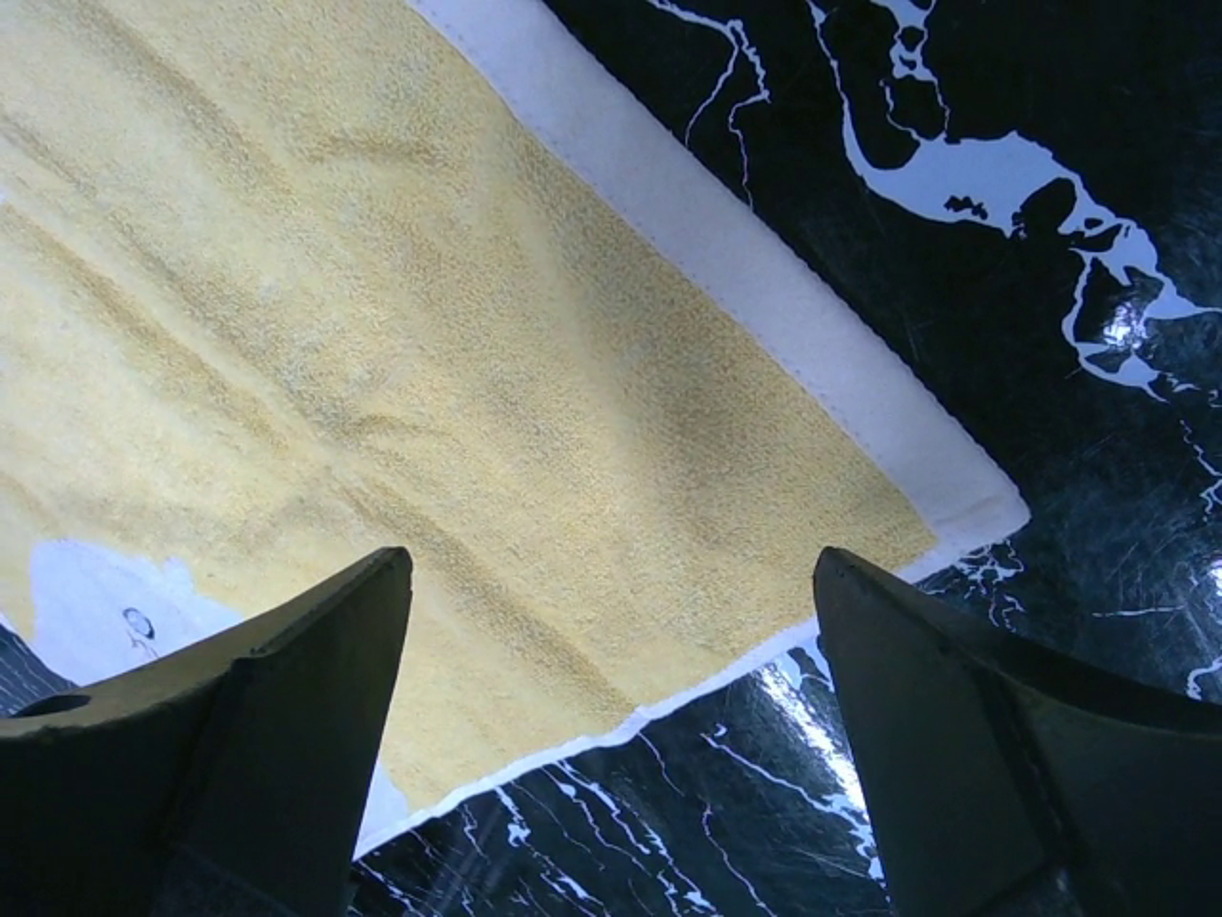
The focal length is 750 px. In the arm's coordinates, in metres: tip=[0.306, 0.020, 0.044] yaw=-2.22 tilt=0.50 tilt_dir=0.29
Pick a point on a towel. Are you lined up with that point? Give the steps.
Towel: at (333, 306)
Going straight down, the gripper lands at: (665, 480)
Error right in the picture ≈ -0.089 m
Error up in the picture ≈ 0.030 m
Picture right, in the arm's axes = (cos(yaw), sin(yaw)) = (cos(-2.22), sin(-2.22)) = (-0.605, -0.797)
Picture up, in the arm's axes = (-sin(yaw), cos(yaw)) = (0.797, -0.605)
Move = error right × picture right + error up × picture up = -0.089 × (-0.605, -0.797) + 0.030 × (0.797, -0.605) = (0.078, 0.053) m
New position = tip + move = (0.306, 0.020) + (0.078, 0.053) = (0.384, 0.073) m
Distance to move = √(0.078² + 0.053²) = 0.094 m
Lined up (within 0.02 m)? 0.094 ≥ 0.02, so no
